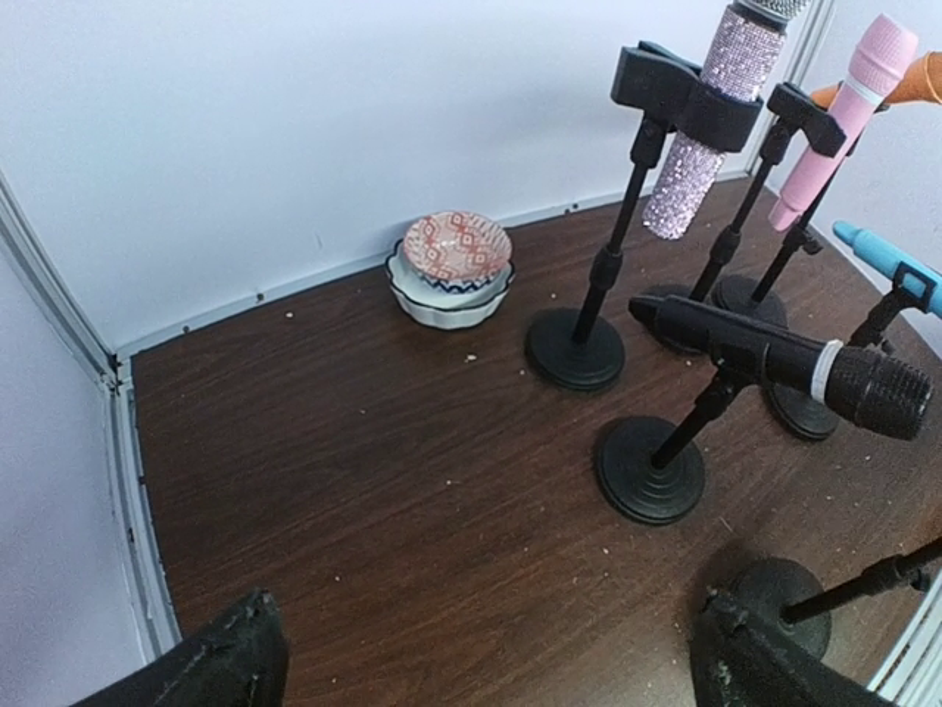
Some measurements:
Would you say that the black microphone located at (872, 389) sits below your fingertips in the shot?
No.
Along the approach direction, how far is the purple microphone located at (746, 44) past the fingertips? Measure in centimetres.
21.5 centimetres.
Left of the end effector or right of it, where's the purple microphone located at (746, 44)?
Right.
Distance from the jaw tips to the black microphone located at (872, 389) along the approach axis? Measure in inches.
4.9 inches.
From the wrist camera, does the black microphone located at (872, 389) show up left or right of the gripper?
Right.
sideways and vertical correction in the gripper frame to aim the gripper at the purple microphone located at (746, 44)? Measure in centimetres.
Right: 14.9 centimetres; up: 16.8 centimetres.
